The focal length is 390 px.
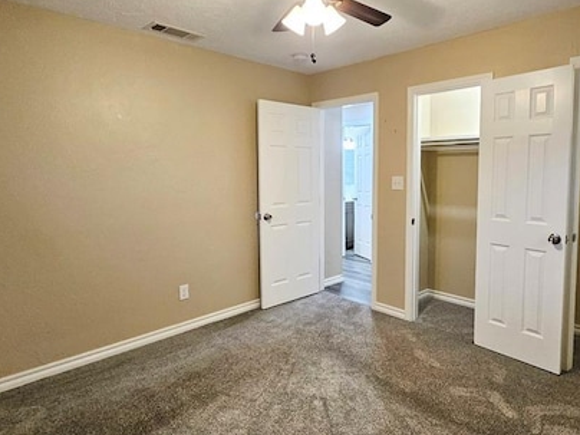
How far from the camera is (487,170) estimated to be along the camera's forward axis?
2.74 m

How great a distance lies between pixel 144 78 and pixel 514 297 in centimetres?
324

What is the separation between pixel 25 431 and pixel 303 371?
1.56 m

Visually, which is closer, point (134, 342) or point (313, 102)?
point (134, 342)

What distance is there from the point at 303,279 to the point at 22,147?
2681 mm

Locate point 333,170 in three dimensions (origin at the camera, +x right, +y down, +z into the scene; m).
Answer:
(0.55, -0.57, 4.61)

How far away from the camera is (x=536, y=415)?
204 centimetres

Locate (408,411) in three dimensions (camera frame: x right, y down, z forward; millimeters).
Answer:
(680, 1098, 2160)

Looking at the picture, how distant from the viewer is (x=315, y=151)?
418cm

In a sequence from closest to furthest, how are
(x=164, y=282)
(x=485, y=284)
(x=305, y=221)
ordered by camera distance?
(x=485, y=284)
(x=164, y=282)
(x=305, y=221)

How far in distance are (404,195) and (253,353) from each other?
6.06 ft

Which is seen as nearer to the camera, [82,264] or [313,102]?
[82,264]

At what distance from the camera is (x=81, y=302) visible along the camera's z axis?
295 centimetres

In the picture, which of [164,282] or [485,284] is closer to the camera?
[485,284]

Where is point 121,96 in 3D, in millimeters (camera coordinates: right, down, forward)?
(-1239, -903, 3005)

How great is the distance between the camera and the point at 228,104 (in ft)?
11.9

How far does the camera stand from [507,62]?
8.70 ft

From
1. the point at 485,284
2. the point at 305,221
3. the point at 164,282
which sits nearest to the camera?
the point at 485,284

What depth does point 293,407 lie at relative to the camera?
89.5 inches

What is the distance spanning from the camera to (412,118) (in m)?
3.30

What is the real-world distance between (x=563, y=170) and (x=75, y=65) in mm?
3346

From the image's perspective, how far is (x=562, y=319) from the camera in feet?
7.92

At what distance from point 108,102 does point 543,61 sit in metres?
3.10
